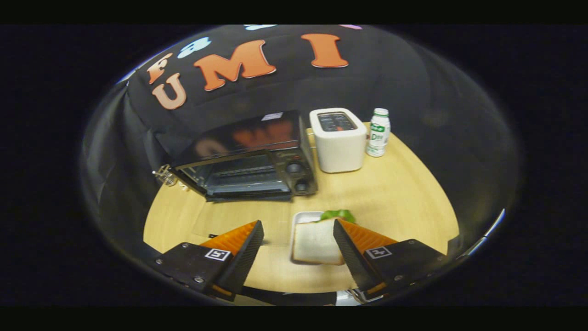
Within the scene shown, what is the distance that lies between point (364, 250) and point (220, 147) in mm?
323

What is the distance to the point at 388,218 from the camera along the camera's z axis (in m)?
0.289

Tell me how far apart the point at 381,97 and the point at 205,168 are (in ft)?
2.524

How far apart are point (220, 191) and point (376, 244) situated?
0.436 meters

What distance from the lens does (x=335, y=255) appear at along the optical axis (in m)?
0.177

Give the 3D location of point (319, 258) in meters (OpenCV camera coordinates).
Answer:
(0.032, 0.145, 0.184)

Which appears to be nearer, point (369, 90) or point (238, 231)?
point (238, 231)

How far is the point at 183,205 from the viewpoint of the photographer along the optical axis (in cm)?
45.1

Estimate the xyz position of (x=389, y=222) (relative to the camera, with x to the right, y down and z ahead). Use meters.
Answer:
(0.211, 0.134, 0.283)

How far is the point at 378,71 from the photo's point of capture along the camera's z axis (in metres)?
0.422

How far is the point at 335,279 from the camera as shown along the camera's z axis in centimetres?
22.2

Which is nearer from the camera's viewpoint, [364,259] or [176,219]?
[364,259]

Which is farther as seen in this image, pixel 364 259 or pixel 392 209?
pixel 392 209

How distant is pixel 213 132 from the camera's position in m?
0.379

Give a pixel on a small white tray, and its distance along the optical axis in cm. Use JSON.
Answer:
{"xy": [304, 216], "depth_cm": 32.7}

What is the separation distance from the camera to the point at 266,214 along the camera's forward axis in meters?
0.368

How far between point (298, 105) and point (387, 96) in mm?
416

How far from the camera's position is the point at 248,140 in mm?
286
